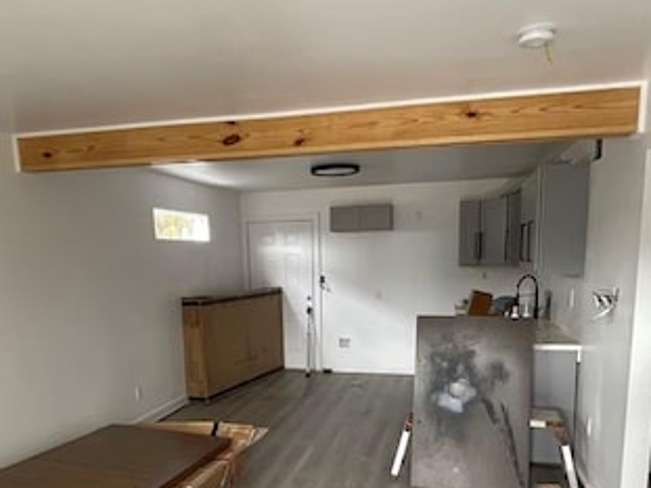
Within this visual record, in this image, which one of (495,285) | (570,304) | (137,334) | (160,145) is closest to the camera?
(160,145)

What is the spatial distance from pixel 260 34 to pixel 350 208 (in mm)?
4506

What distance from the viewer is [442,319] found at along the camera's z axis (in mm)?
3326

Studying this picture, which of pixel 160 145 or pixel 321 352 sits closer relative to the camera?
pixel 160 145

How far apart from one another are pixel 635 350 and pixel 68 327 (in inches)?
140

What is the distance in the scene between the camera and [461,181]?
6.29m

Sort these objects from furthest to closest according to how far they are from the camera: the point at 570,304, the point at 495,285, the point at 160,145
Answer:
the point at 495,285 → the point at 570,304 → the point at 160,145

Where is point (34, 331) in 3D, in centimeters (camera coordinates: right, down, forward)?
(-198, 62, 327)

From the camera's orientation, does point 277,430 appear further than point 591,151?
Yes

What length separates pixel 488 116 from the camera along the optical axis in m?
2.64

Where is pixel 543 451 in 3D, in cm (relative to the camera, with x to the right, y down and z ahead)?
(161, 156, 357)

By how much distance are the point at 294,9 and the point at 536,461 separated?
11.2 feet

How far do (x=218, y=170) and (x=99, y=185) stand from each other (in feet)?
4.17

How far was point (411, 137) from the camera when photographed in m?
2.73

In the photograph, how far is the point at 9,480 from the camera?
101 inches

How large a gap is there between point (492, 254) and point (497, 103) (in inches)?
116

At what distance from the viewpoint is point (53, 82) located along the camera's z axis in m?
2.33

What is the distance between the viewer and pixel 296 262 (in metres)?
6.71

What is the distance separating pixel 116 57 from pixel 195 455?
224 centimetres

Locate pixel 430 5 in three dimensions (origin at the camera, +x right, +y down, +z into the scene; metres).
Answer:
(0.31, -0.69, 1.74)

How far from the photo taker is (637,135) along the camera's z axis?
2.56 m

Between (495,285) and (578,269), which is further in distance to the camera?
(495,285)

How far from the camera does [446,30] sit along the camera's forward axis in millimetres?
1915
